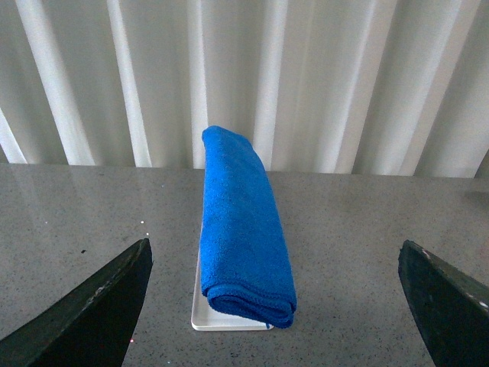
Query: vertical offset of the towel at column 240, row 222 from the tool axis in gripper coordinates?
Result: You'd move 0.132m down.
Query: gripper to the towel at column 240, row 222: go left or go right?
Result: Left for the towel at column 240, row 222.
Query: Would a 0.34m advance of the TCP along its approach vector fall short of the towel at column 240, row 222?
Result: No.
